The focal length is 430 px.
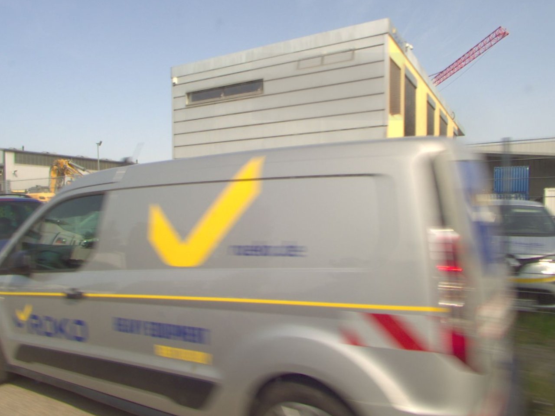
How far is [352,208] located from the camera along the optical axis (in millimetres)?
2009

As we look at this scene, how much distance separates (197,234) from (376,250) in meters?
0.98

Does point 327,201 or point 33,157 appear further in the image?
point 33,157

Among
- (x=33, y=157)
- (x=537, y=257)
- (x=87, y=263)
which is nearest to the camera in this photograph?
(x=87, y=263)

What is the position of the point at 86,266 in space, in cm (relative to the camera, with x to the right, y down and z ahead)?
(-129, 38, 282)

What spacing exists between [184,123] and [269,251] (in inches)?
726

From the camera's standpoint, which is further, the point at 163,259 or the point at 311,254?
the point at 163,259

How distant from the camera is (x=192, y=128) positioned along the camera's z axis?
19.4 m

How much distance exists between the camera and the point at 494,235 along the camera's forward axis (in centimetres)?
204

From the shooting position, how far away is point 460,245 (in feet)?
5.99

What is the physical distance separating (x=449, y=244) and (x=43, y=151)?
5769cm

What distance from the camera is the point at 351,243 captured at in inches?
77.9

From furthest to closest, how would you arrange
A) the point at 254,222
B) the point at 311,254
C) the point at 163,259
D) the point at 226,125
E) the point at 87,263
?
the point at 226,125
the point at 87,263
the point at 163,259
the point at 254,222
the point at 311,254

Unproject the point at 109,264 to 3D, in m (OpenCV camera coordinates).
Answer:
(-1.08, 0.35, 2.69)

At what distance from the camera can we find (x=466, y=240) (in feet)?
5.84

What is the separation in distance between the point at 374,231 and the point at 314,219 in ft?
0.95

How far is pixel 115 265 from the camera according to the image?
2669 millimetres

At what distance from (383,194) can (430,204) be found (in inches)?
8.3

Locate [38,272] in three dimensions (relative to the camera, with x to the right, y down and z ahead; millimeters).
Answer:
(-1810, 468, 3139)

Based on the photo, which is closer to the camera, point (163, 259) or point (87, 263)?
point (163, 259)

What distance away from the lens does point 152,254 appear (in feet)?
8.20

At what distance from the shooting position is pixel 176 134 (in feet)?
65.5

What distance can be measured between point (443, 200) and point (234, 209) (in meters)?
1.04
